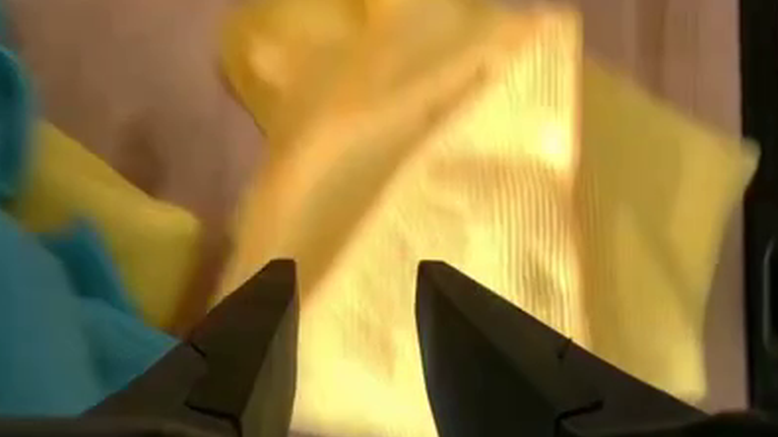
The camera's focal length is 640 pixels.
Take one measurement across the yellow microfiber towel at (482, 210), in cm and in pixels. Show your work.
Real size ≈ 16.5 cm
Edge pixels: (264, 162), (714, 262)
Apparent size = √((714 − 264)² + (262 − 162)²) = 461 px
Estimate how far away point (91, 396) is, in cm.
16.1
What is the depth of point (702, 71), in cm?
27.7
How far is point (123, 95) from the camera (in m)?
0.239
